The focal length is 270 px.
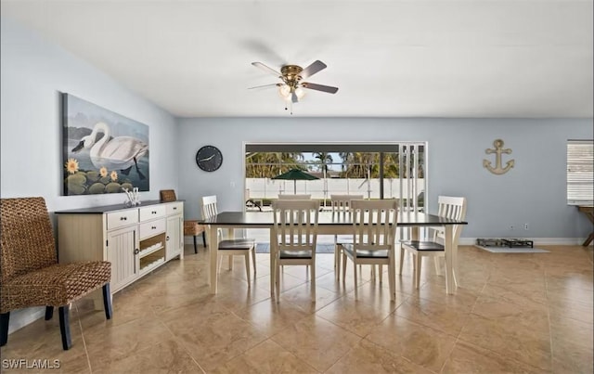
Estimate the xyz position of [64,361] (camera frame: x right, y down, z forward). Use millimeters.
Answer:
(-1429, 1073, 1657)

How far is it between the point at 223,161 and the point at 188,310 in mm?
3167

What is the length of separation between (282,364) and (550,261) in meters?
4.34

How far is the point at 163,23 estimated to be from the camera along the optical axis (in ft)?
6.75

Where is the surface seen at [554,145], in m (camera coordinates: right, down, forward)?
(4.82, -0.78, 5.04)

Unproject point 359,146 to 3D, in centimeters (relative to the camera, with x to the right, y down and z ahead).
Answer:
(122, -79, 523)

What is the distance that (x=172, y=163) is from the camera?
15.7 ft

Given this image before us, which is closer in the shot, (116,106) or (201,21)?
(201,21)

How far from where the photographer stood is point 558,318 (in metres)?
2.17

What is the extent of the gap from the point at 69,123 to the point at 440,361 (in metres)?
3.51

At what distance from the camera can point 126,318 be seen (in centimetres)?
220

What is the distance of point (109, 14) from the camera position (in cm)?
195

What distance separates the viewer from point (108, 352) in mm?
1749

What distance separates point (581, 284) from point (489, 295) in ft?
4.14

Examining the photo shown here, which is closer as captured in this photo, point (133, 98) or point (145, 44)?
point (145, 44)

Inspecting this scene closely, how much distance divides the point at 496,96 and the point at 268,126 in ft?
11.7

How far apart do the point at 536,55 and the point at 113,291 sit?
456 centimetres

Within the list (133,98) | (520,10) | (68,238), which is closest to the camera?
(520,10)

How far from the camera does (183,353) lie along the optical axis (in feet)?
5.68

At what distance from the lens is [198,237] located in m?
5.01

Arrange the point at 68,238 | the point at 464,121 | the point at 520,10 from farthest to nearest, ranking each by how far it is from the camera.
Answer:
the point at 464,121
the point at 68,238
the point at 520,10

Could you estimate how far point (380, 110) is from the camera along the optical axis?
4.59m

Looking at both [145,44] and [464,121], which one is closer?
[145,44]
